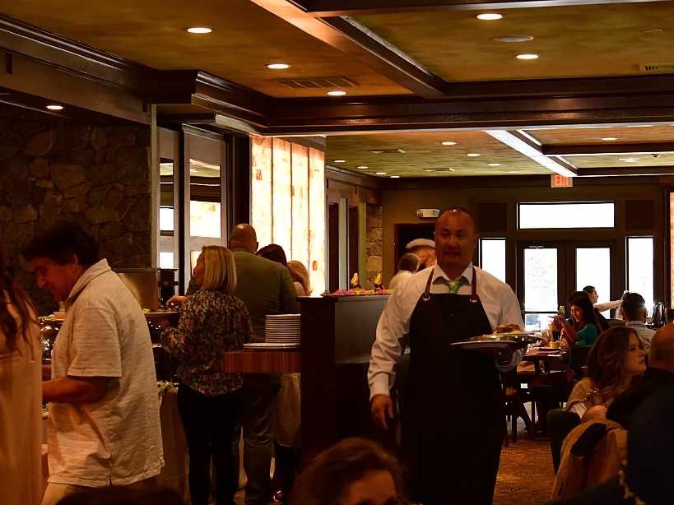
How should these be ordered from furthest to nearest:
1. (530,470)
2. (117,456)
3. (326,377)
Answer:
(530,470) → (326,377) → (117,456)

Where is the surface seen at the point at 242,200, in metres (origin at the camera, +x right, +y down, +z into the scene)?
(-0.92, -0.51, 12.49)

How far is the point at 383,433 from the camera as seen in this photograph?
21.0 feet

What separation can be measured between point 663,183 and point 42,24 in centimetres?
1541

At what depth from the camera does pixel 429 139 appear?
1572 centimetres

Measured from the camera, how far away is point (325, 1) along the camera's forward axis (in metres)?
7.49

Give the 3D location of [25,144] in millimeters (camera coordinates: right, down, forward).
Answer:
(-2601, -903, 10748)

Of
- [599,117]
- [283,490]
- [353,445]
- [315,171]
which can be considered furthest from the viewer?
[315,171]

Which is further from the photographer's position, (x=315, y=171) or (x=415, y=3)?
(x=315, y=171)

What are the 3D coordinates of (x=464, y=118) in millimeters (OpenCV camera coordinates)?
(1144, -1208, 11608)

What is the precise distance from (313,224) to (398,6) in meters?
7.37

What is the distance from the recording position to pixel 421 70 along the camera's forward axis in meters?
10.2

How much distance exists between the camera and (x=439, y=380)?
17.1 ft

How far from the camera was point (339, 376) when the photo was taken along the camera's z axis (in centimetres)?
645

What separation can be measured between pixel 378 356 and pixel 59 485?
5.15ft

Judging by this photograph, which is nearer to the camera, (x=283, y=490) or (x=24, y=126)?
(x=283, y=490)

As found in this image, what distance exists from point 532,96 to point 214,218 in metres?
3.15

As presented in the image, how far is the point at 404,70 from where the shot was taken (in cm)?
973

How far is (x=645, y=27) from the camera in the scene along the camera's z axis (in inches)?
334

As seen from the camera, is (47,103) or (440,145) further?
(440,145)

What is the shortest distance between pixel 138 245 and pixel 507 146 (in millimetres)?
7001

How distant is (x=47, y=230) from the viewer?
431 centimetres

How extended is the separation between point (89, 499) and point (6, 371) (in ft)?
7.70
